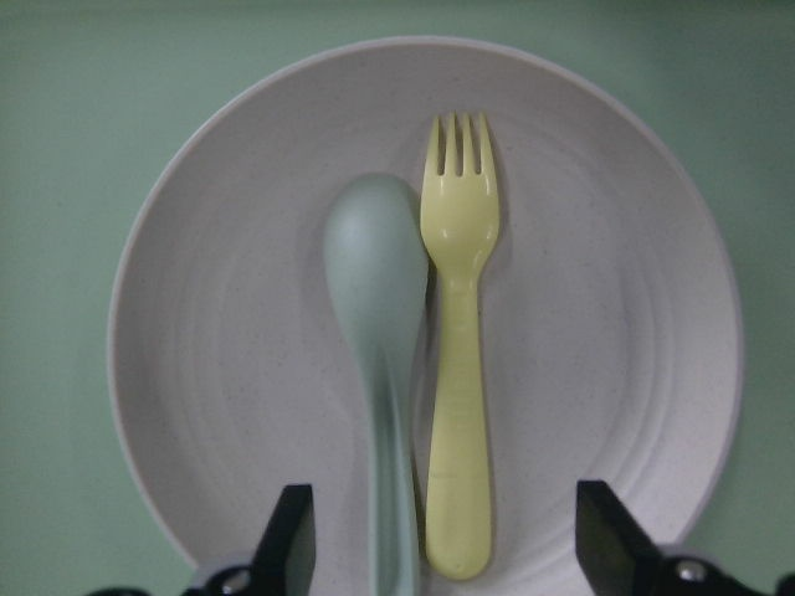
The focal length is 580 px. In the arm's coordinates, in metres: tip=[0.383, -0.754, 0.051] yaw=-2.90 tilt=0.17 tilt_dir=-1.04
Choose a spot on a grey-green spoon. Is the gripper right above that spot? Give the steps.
Grey-green spoon: at (379, 311)
Where the gripper would land: (441, 478)
Offset right in the picture ≈ -0.020 m
Offset up in the picture ≈ 0.056 m
Picture right, in the arm's axes = (cos(yaw), sin(yaw)) = (cos(-2.90), sin(-2.90)) = (-0.971, -0.239)
Picture up, in the arm's axes = (-sin(yaw), cos(yaw)) = (0.239, -0.971)
Move = offset right * picture right + offset up * picture up = -0.020 * (-0.971, -0.239) + 0.056 * (0.239, -0.971) = (0.033, -0.050) m
Target = tip + move = (0.383, -0.754) + (0.033, -0.050) = (0.416, -0.804) m
Distance to move = sqrt(0.033^2 + (-0.050)^2) = 0.060 m
Lined up (within 0.02 m)? 0.060 >= 0.02, so no
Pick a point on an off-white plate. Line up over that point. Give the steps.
Off-white plate: at (609, 322)
Where the gripper would land: (441, 478)
Offset right in the picture ≈ 0.060 m
Offset up in the picture ≈ 0.051 m
Picture right, in the arm's axes = (cos(yaw), sin(yaw)) = (cos(-2.90), sin(-2.90)) = (-0.971, -0.239)
Picture up, in the arm's axes = (-sin(yaw), cos(yaw)) = (0.239, -0.971)
Move = offset right * picture right + offset up * picture up = 0.060 * (-0.971, -0.239) + 0.051 * (0.239, -0.971) = (-0.046, -0.064) m
Target = tip + move = (0.383, -0.754) + (-0.046, -0.064) = (0.337, -0.818) m
Distance to move = sqrt((-0.046)^2 + (-0.064)^2) = 0.079 m
Lined up to begin with (within 0.02 m)? 0.079 >= 0.02, so no
